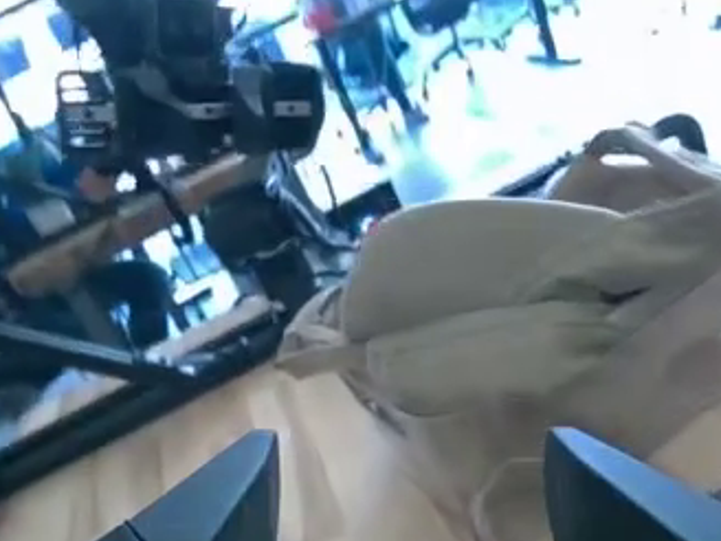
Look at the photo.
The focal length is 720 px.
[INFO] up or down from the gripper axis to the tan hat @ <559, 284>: down
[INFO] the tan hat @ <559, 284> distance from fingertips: 252 mm
